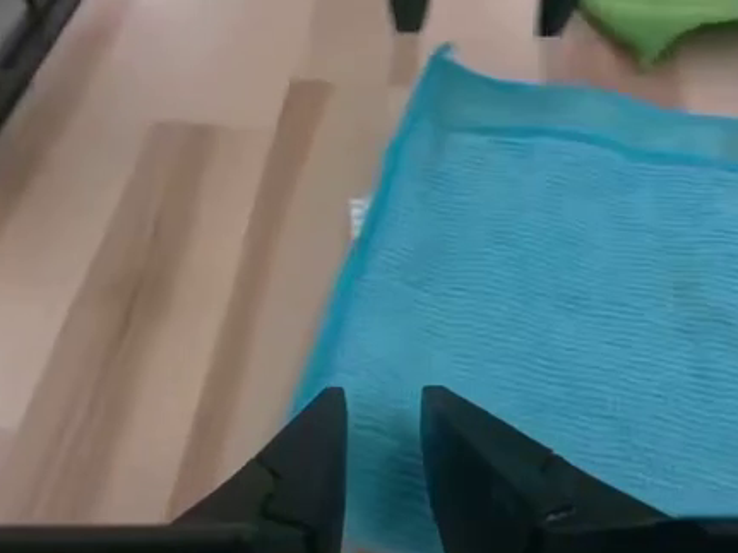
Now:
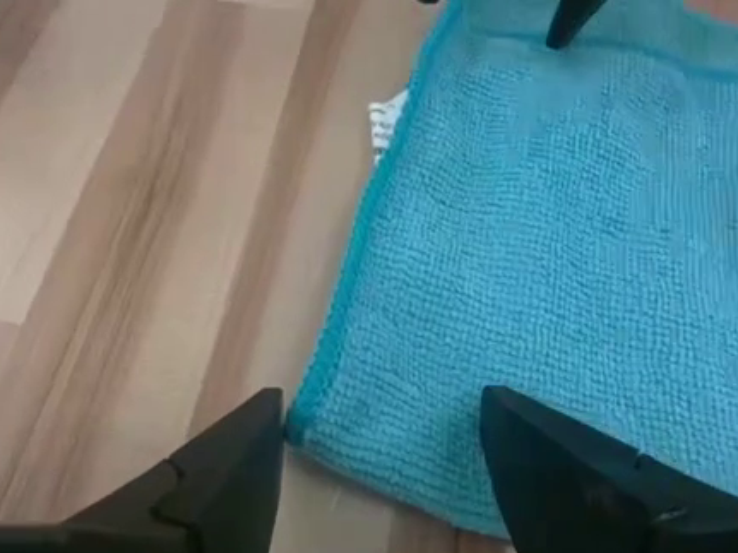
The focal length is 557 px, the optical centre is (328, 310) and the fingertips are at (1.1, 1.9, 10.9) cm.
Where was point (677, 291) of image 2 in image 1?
[635, 361]
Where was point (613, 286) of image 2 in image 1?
[574, 358]
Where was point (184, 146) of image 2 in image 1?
[161, 260]
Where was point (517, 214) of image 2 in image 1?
[481, 296]
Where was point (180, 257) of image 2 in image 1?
[157, 363]
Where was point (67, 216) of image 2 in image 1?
[56, 331]
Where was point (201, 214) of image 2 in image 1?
[176, 322]
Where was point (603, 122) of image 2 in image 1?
[558, 205]
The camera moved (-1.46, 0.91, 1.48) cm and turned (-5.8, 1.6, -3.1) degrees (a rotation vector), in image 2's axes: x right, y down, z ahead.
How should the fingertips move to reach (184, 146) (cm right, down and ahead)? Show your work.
In image 1: (161, 260)
Lens distortion: small
With the camera's turn undone = (161, 260) rotated by (5.8, -1.6, 3.1) degrees = (146, 192)
Disparity in y = 192 - 146 = 46 px
Pixels from centre = 192 - 310 = -118 px
Depth = (focal length * move down - pixels from centre * move ahead) / disparity = (557 * 0.91 - (-118) * 1.48) / 46 = (506.87 - (-174.64)) / 46 = 681.51 / 46 = 14.8 cm
Right of the camera = (x - centre x) * depth / focal length = (184 - 328) * 14.8 / 557 = -3.8 cm
Down from the camera = (y - centre y) * depth / focal length = (146 - 310) * 14.8 / 557 = -4.4 cm
From the fingertips = (right, down, depth) - fingertips = (-3.8, -4.4, 14.8) - (1.1, 1.9, 10.9) = (-4.9, -6.3, 3.9) cm
Is that point where the fingertips would close? no
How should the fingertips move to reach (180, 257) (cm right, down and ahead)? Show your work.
In image 1: (157, 363)
Lens distortion: small
With the camera's turn undone = (157, 363) rotated by (5.8, -1.6, 3.1) degrees = (139, 297)
Disparity in x = 139 - 180 = -41 px
Pixels from centre = 139 - 328 = -189 px
Depth = (focal length * move right - pixels from centre * move ahead) / disparity = (557 * (-1.46) - (-189) * 1.48) / (-41) = (-813.22 - (-279.72)) / (-41) = -533.5 / (-41) = 13.0 cm
Right of the camera = (x - centre x) * depth / focal length = (180 - 328) * 13.0 / 557 = -3.5 cm
Down from the camera = (y - centre y) * depth / focal length = (257 - 310) * 13.0 / 557 = -1.2 cm
From the fingertips = (right, down, depth) - fingertips = (-3.5, -1.2, 13.0) - (1.1, 1.9, 10.9) = (-4.6, -3.1, 2.1) cm
Is that point where the fingertips would close? no
